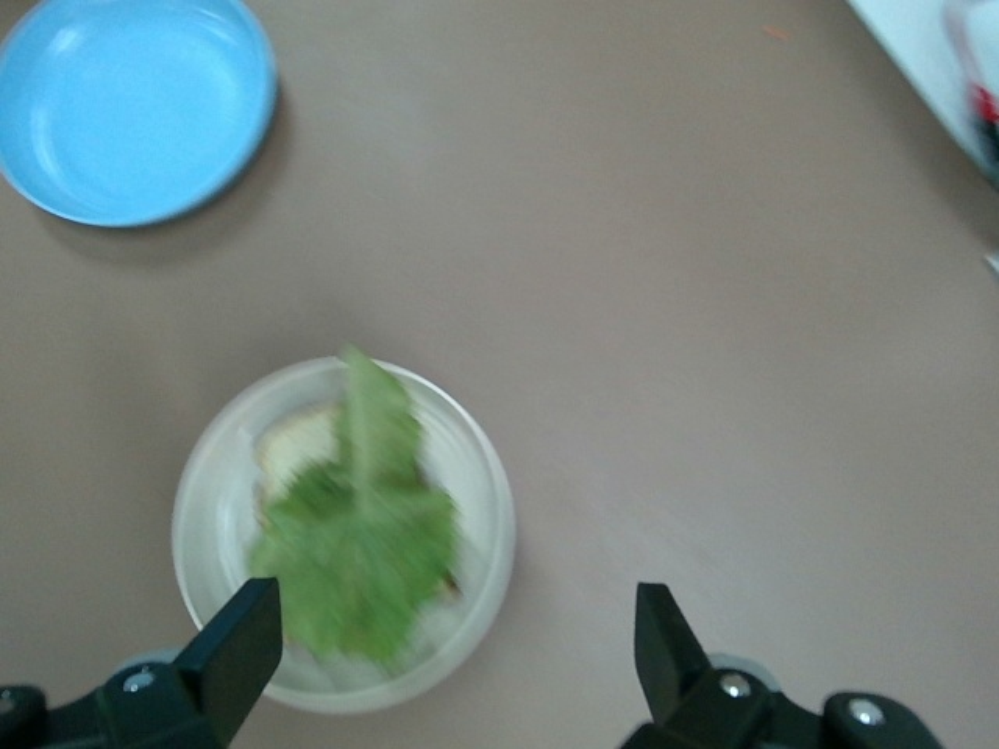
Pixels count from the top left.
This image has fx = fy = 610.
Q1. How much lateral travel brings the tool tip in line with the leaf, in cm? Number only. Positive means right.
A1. -6.8

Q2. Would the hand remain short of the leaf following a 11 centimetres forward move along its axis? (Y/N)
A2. Y

